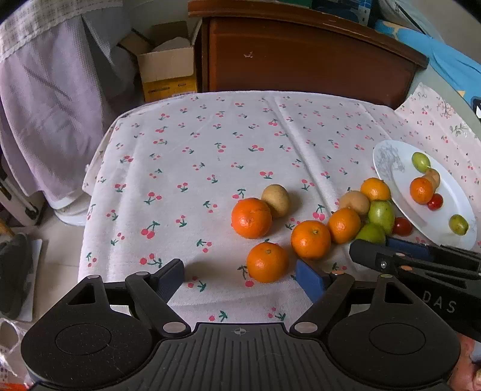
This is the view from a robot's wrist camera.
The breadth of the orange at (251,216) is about three centimetres.
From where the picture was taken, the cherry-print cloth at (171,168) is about twenty-three centimetres away.
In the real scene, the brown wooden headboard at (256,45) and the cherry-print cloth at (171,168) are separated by twenty-five centimetres, point to point.
